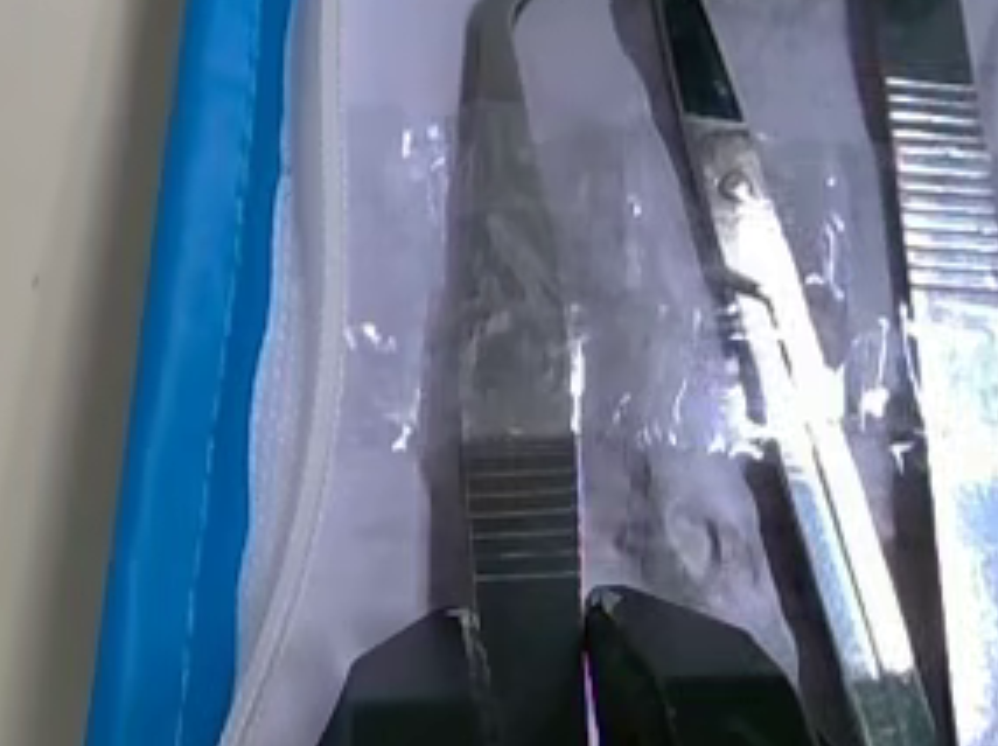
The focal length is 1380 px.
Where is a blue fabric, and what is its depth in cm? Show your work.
Location: (180, 516)
Edges: (119, 500), (247, 518)
Size in the image = √((247 - 119)² + (518 - 500)²) = 129 px
Real size ≈ 1.1 cm
Depth = focal length · real size / size in the image = 1380 · 1.1 / 129 = 11.8 cm
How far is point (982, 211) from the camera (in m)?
0.123
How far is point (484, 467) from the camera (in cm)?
10.5
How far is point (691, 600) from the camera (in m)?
0.107
